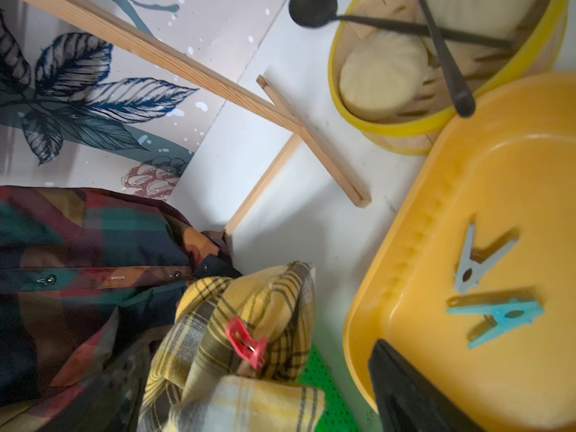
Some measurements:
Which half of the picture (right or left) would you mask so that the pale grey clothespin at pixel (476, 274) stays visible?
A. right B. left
B
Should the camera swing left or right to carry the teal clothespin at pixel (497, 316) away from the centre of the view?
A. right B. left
B
